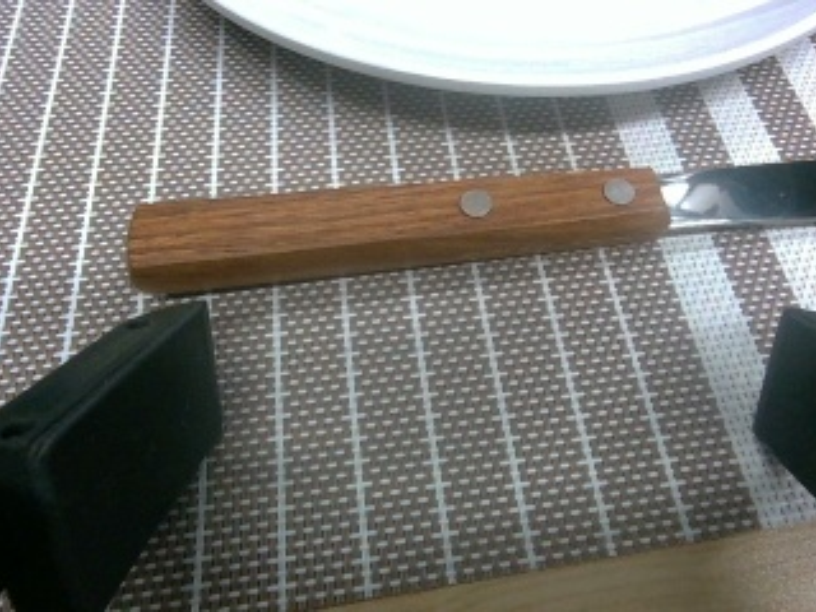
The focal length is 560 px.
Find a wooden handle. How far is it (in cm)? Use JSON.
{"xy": [207, 246], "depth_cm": 9.4}
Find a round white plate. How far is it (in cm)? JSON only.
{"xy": [521, 47], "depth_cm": 12.1}
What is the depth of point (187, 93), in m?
0.13
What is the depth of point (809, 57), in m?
0.13
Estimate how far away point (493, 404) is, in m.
0.10
